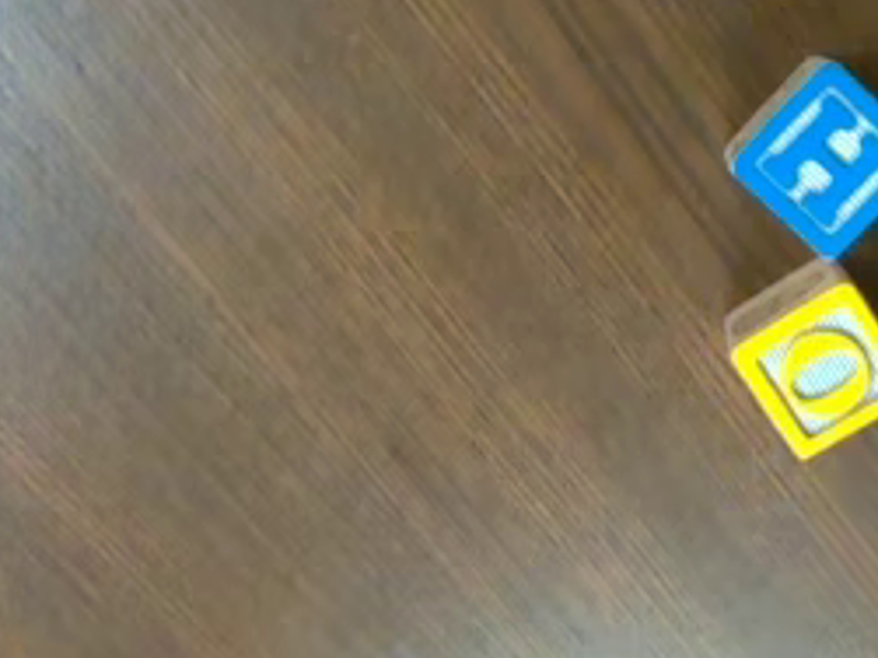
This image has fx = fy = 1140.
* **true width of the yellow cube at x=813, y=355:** 3.1 centimetres
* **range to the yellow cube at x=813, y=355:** 24.5 centimetres
